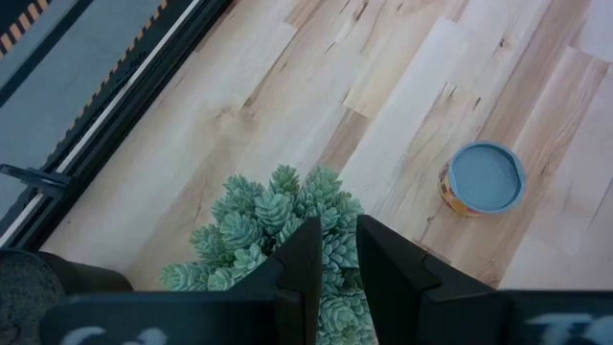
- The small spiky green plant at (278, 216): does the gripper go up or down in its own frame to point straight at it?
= down
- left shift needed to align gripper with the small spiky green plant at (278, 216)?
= yes
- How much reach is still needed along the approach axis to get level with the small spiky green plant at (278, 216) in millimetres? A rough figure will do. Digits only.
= 61
